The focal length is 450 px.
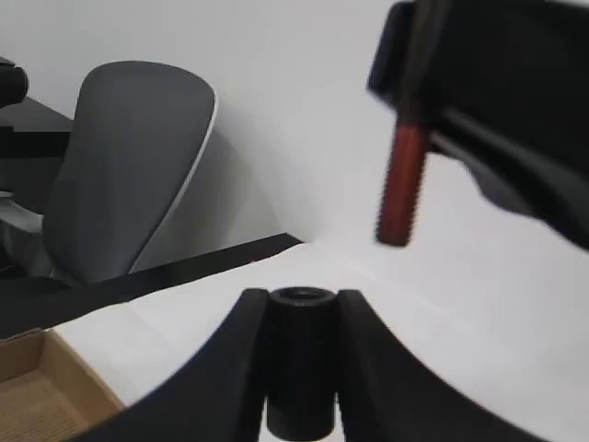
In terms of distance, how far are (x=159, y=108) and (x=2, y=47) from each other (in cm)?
102.8

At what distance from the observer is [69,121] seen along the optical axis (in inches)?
51.63

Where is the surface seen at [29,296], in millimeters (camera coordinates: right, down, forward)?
(-567, 203, 981)

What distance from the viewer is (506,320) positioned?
658mm

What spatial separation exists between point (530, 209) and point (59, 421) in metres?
0.41

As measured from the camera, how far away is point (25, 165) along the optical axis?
117.0cm

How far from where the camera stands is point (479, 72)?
0.303ft

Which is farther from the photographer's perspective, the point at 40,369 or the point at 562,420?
the point at 562,420

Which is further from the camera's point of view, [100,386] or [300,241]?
[300,241]

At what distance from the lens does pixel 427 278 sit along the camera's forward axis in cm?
72.4

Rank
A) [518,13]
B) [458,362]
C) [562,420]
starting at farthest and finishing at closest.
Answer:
1. [458,362]
2. [562,420]
3. [518,13]

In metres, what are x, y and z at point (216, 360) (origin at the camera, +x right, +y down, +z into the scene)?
(-0.014, 0.028, 0.081)

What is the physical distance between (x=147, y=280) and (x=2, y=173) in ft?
2.46

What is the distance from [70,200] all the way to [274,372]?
101.1 centimetres

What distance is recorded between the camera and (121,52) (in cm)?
111.9

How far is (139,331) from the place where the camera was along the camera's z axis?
1.705 ft

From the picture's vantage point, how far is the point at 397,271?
0.76 metres
